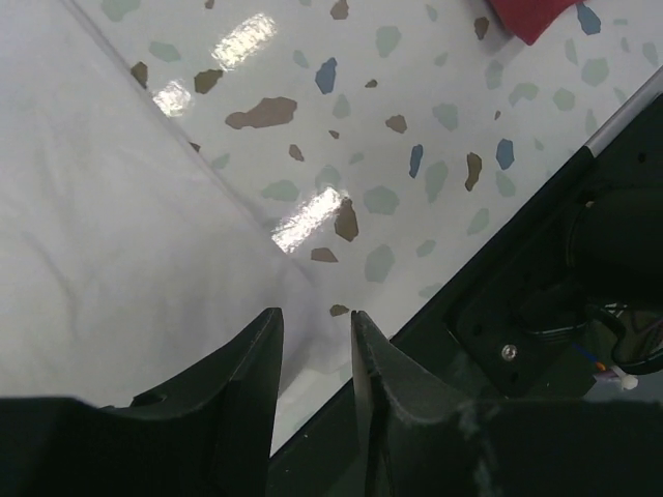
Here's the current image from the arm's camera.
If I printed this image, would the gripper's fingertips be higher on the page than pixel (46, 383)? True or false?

True.

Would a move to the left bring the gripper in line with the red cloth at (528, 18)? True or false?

false

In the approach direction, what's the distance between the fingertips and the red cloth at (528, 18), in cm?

Around 11.7 cm to go.

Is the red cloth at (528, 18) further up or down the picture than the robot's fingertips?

The red cloth at (528, 18) is further up in the picture.

